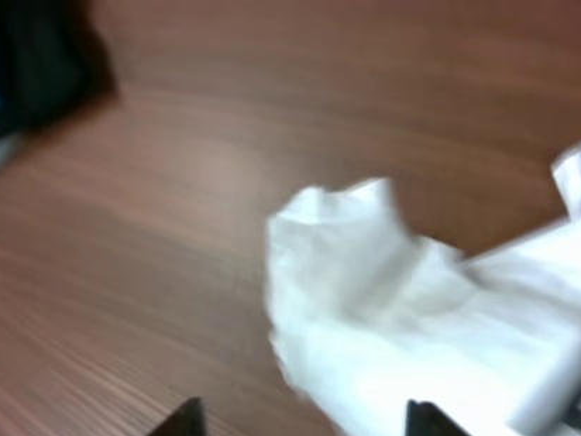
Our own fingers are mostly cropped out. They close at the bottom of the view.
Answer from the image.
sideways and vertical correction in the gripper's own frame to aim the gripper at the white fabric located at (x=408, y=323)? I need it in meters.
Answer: 0.056 to the right / 0.089 down
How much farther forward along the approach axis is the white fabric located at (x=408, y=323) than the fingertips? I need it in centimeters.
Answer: 17.2
